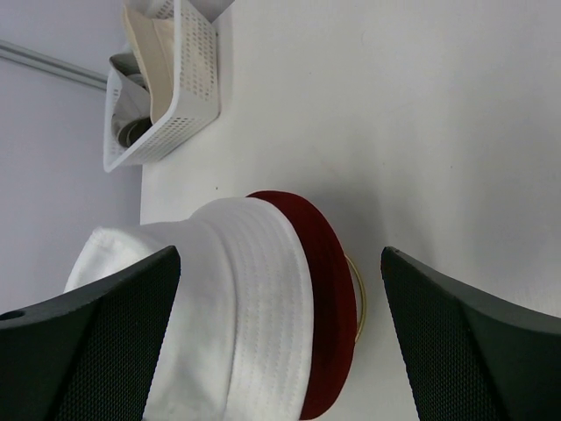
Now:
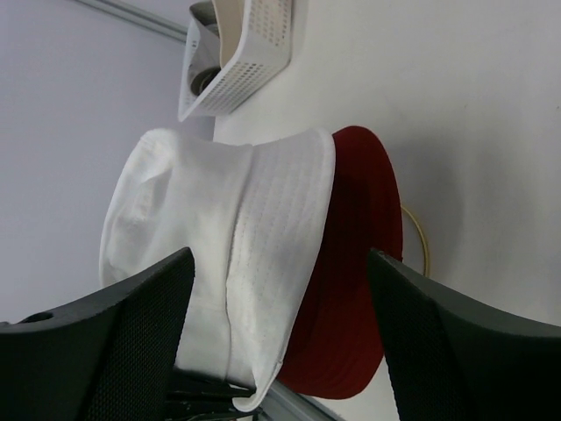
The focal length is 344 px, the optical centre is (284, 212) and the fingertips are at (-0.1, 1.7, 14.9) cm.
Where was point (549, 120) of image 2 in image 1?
[447, 179]
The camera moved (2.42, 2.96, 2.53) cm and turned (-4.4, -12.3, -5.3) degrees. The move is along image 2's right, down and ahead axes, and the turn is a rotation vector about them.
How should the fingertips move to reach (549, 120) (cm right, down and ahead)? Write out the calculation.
In image 1: (447, 179)
Lens distortion: small
Corrected for the turn = (447, 179) rotated by (4.4, 12.3, 5.3) degrees = (556, 167)
Parallax in y = 167 − 120 = 47 px
Pixels from centre = 167 − 212 = -45 px
Depth = (focal length × move down − pixels from centre × move ahead) ÷ parallax = (344 × 2.96 − (-45) × 2.53) ÷ 47 = (1018.24 − (-113.85)) ÷ 47 = 1132.09 ÷ 47 = 24.1 cm
Right of the camera ≈ 18.9 cm
Down from the camera ≈ -6.5 cm
Offset = (right, down, depth) − fingertips = (18.9, -6.5, 24.1) − (-0.1, 1.7, 14.9) = (19.0, -8.2, 9.2) cm
Is that point where the fingertips would close? no
